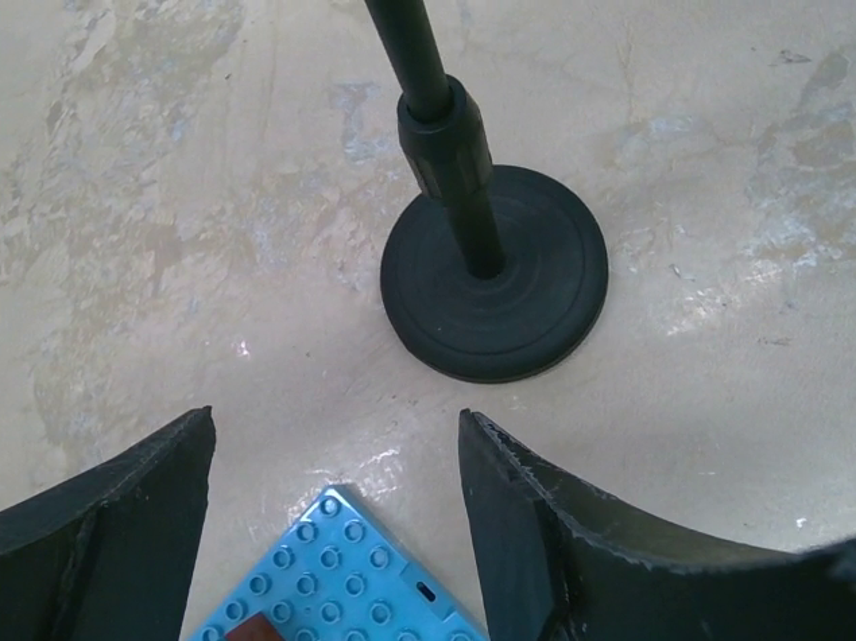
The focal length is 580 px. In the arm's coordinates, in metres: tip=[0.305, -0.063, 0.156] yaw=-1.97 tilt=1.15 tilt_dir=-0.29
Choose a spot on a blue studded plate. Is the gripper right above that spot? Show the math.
Blue studded plate: at (345, 578)
Where the gripper would land: (419, 461)
Gap right in the image ≈ -0.030 m
Gap up in the image ≈ -0.052 m
Image right, in the arm's axes = (cos(yaw), sin(yaw)) = (cos(-1.97), sin(-1.97)) = (-0.389, -0.921)
Image up, in the arm's axes = (-sin(yaw), cos(yaw)) = (0.921, -0.389)
Move = gap right × image right + gap up × image up = -0.030 × (-0.389, -0.921) + (-0.052) × (0.921, -0.389) = (-0.036, 0.048) m
New position = tip + move = (0.305, -0.063) + (-0.036, 0.048) = (0.269, -0.015) m
Distance to move = √((-0.036)² + 0.048²) = 0.060 m
Lined up (within 0.02 m)? 0.060 ≥ 0.02, so no
